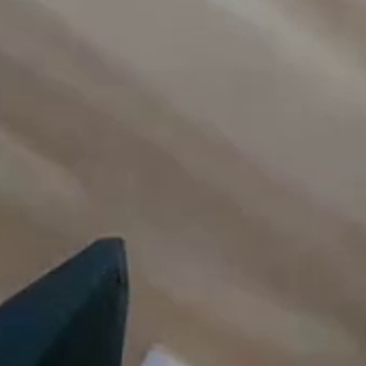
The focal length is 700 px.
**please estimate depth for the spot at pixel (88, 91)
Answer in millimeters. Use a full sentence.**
From the lens, the spot at pixel (88, 91) is about 224 mm away.

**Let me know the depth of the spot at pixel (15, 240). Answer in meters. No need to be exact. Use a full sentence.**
The camera sees the spot at pixel (15, 240) at a depth of 0.22 m.

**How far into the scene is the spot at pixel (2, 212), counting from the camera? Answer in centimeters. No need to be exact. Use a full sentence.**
The spot at pixel (2, 212) appears at a camera distance of 22 cm.

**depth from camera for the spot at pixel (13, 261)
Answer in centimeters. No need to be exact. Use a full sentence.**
The distance from the camera to the spot at pixel (13, 261) is 22 cm.

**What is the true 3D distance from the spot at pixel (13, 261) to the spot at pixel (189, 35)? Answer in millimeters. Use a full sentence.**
The spot at pixel (189, 35) lies at a distance from the spot at pixel (13, 261) of about 93 mm.

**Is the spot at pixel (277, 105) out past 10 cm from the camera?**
yes

